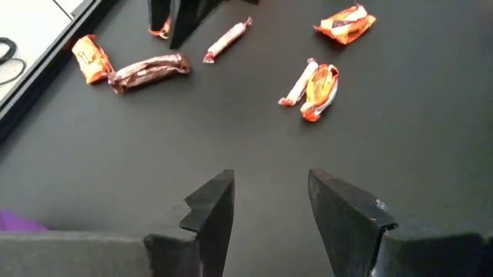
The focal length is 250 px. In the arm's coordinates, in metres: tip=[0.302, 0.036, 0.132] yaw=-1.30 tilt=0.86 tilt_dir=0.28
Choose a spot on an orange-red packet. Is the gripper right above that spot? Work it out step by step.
Orange-red packet: pixel (344, 26)
Going straight down, the gripper lands at: (263, 235)
Gap right in the picture ≈ 0.112 m
Gap up in the picture ≈ 0.246 m
Picture right, in the arm's axes = (cos(yaw), sin(yaw)) = (cos(-1.30), sin(-1.30)) = (0.267, -0.964)
Picture up, in the arm's axes = (-sin(yaw), cos(yaw)) = (0.964, 0.267)
Move = gap right * picture right + gap up * picture up = 0.112 * (0.267, -0.964) + 0.246 * (0.964, 0.267) = (0.267, -0.042) m
Target = tip + move = (0.302, 0.036) + (0.267, -0.042) = (0.569, -0.006) m
Length of the move = sqrt(0.267^2 + (-0.042)^2) = 0.270 m
Lined up (within 0.02 m)? 0.270 >= 0.02, so no
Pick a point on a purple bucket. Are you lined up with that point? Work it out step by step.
Purple bucket: pixel (14, 223)
Going straight down, the gripper lands at: (263, 235)
Gap right in the picture ≈ -0.191 m
Gap up in the picture ≈ 0.001 m
Picture right, in the arm's axes = (cos(yaw), sin(yaw)) = (cos(-1.30), sin(-1.30)) = (0.267, -0.964)
Picture up, in the arm's axes = (-sin(yaw), cos(yaw)) = (0.964, 0.267)
Move = gap right * picture right + gap up * picture up = -0.191 * (0.267, -0.964) + 0.001 * (0.964, 0.267) = (-0.050, 0.184) m
Target = tip + move = (0.302, 0.036) + (-0.050, 0.184) = (0.252, 0.220) m
Length of the move = sqrt((-0.050)^2 + 0.184^2) = 0.191 m
Lined up (within 0.02 m)? 0.191 >= 0.02, so no
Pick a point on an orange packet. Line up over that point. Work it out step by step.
Orange packet: pixel (91, 57)
Going straight down, the gripper lands at: (263, 235)
Gap right in the picture ≈ -0.218 m
Gap up in the picture ≈ 0.217 m
Picture right, in the arm's axes = (cos(yaw), sin(yaw)) = (cos(-1.30), sin(-1.30)) = (0.267, -0.964)
Picture up, in the arm's axes = (-sin(yaw), cos(yaw)) = (0.964, 0.267)
Move = gap right * picture right + gap up * picture up = -0.218 * (0.267, -0.964) + 0.217 * (0.964, 0.267) = (0.151, 0.268) m
Target = tip + move = (0.302, 0.036) + (0.151, 0.268) = (0.453, 0.304) m
Length of the move = sqrt(0.151^2 + 0.268^2) = 0.308 m
Lined up to begin with (within 0.02 m)? 0.308 >= 0.02, so no
